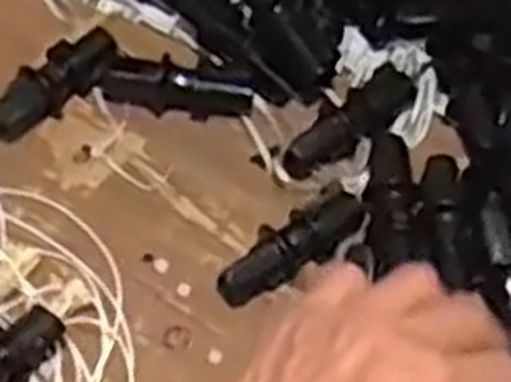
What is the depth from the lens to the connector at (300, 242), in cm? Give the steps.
Edge pixels: (225, 303), (357, 197)
Real size parallel to the image plane ≈ 7.0 cm
Size in the image = √((357 - 225)² + (303 - 197)²) = 169 px
Focal length ≈ 1160 px
Depth = focal length × real size / size in the image = 1160 × 7.0 / 169 = 48.0 cm
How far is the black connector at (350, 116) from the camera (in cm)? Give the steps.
Edge pixels: (285, 174), (410, 77)
Real size parallel to the image plane ≈ 6.9 cm
Size in the image = √((410 - 285)² + (174 - 77)²) = 158 px
Depth = focal length × real size / size in the image = 1160 × 6.9 / 158 = 50.7 cm
